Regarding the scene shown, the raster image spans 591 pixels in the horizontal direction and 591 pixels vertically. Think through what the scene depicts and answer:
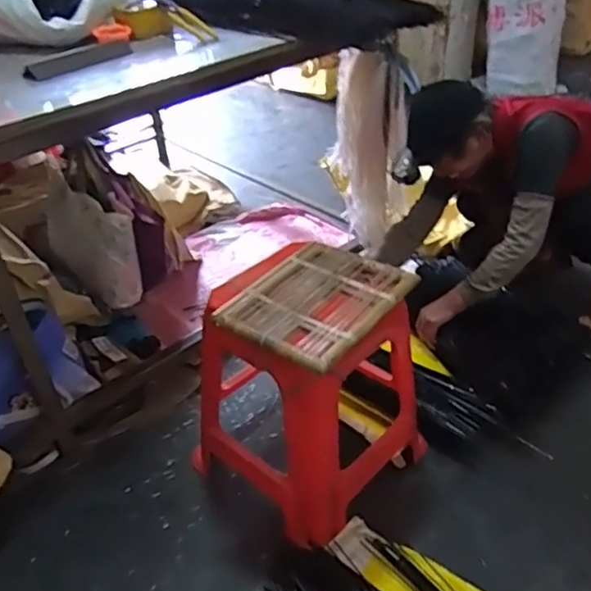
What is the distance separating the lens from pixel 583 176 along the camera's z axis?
1.391 metres

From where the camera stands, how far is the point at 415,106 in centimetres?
144.5

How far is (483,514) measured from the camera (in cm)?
121.4

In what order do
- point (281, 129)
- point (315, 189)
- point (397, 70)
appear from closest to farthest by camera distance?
point (397, 70) → point (315, 189) → point (281, 129)

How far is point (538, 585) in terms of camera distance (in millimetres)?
1073

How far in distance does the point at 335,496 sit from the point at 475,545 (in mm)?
298

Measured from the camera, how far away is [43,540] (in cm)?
121.3

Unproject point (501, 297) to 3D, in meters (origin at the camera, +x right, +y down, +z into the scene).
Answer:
(0.578, 0.007, 1.690)

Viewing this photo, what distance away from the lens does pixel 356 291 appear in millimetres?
1070

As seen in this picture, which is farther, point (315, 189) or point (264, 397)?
point (315, 189)

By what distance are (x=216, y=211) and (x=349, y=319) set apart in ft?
3.870

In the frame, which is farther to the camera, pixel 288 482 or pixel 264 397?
pixel 264 397

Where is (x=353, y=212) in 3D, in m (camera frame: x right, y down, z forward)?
(0.170, -0.239, 1.779)

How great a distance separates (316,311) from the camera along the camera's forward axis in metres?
1.034

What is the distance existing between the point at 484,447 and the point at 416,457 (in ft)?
0.489

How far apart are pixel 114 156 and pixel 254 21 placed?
4.024 ft

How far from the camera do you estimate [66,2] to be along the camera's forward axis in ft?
4.573

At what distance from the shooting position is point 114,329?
5.178ft

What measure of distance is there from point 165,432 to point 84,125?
0.696 m

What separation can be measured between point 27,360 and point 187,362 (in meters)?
0.435

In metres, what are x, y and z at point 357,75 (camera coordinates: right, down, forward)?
(0.161, -0.562, 1.586)

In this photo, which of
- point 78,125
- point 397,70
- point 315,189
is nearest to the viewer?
point 78,125

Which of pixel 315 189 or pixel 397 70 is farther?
pixel 315 189
